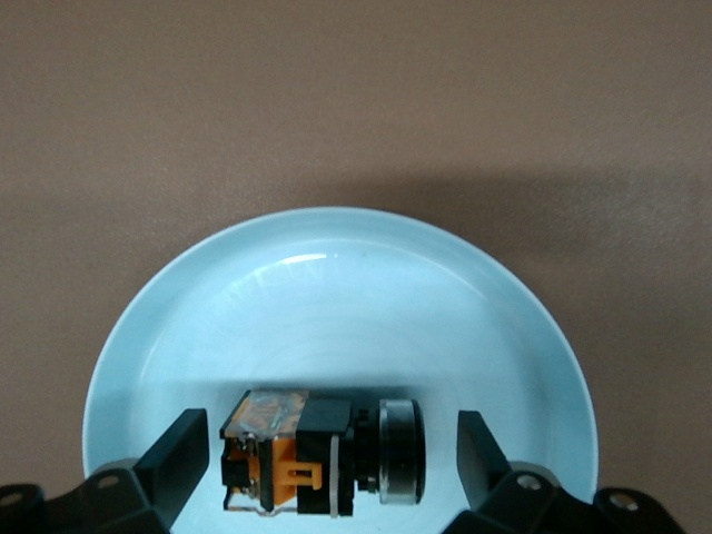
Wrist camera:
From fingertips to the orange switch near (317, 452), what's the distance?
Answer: 2.8 centimeters
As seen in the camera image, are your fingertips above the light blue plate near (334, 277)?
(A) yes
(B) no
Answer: B
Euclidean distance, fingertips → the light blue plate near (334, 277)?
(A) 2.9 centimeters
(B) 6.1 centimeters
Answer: B
